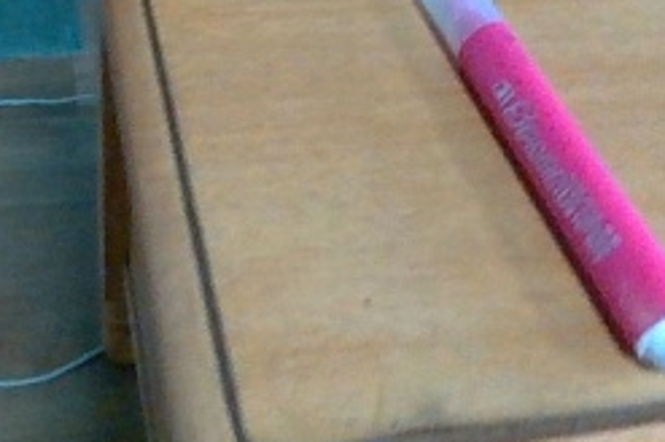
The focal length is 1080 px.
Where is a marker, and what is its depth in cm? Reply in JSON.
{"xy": [647, 300], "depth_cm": 22.0}
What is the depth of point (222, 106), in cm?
27.0
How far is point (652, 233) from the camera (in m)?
0.253
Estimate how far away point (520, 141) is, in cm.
26.1
